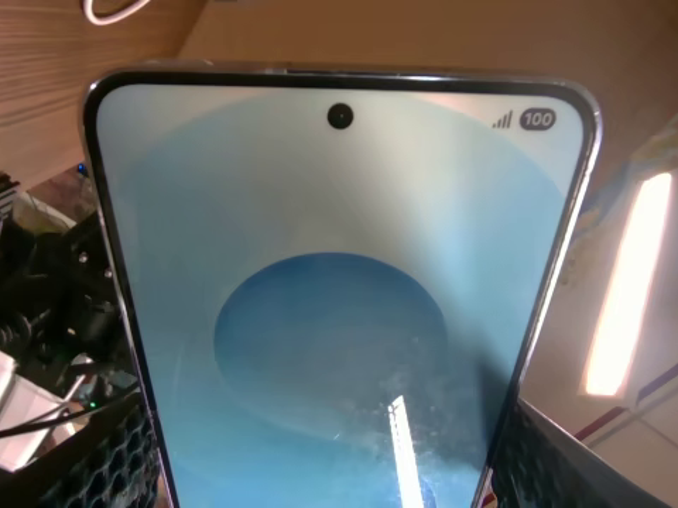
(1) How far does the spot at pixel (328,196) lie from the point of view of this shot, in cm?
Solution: 6.7 cm.
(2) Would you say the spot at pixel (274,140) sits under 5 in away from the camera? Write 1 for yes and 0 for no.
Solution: 1
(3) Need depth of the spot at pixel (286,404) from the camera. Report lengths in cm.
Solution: 8.5 cm.
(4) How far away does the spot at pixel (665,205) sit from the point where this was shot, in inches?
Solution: 96.5 in.
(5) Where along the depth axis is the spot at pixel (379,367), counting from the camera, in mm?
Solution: 82 mm.
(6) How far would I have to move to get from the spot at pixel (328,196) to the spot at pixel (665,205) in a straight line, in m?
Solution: 2.959 m.
